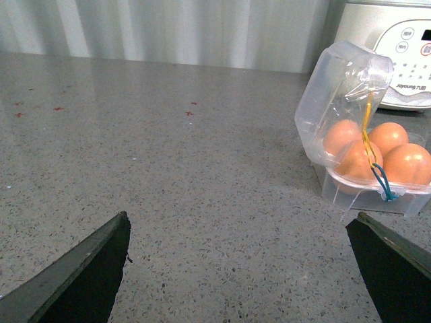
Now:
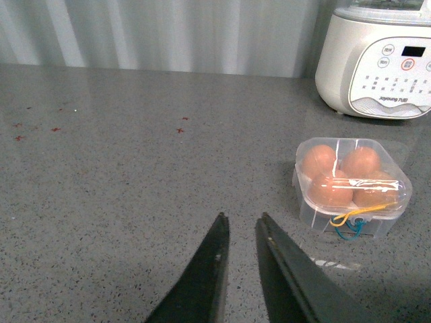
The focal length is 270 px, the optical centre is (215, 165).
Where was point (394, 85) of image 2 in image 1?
[412, 71]
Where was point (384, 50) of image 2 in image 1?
[403, 33]
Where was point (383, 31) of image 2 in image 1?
[402, 14]
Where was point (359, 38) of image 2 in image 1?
[376, 22]
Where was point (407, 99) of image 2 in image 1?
[425, 87]
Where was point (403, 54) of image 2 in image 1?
[422, 38]
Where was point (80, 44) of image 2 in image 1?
[86, 34]
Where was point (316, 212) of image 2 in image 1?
[342, 186]
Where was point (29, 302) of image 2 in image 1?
[22, 270]
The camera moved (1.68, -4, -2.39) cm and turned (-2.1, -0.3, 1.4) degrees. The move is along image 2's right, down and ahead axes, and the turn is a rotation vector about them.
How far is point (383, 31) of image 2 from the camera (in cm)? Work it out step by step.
Same point in image 1: (402, 14)
Lens distortion: small
Corrected for the turn = (402, 14) rotated by (2.1, 0.3, -1.4) degrees = (404, -5)
Disparity in y = -5 - 31 = -36 px
Pixels from centre = -5 - 165 = -170 px
Depth = (focal length × move down - pixels from centre × move ahead) / disparity = (270 × (-4) - (-170) × (-2.39)) / (-36) = (-1080 - 406.3) / (-36) = -1486.3 / (-36) = 41.3 cm
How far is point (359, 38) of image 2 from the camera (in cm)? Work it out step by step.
Same point in image 1: (376, 22)
Lens distortion: small
Corrected for the turn = (376, 22) rotated by (2.1, 0.3, -1.4) degrees = (378, 5)
Disparity in y = 5 - 38 = -33 px
Pixels from centre = 5 - 165 = -160 px
Depth = (focal length × move down - pixels from centre × move ahead) / disparity = (270 × (-4) - (-160) × (-2.39)) / (-33) = (-1080 - 382.4) / (-33) = -1462.4 / (-33) = 44.3 cm
